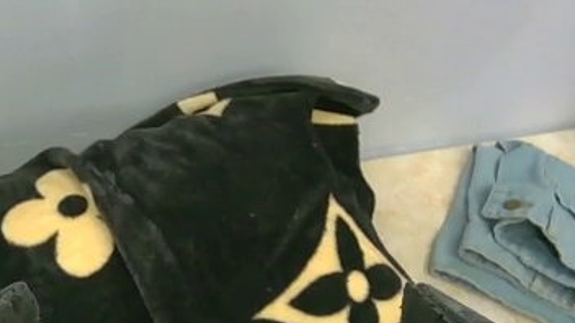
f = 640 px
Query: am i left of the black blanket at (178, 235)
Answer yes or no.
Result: no
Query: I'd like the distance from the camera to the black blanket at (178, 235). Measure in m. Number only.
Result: 0.451
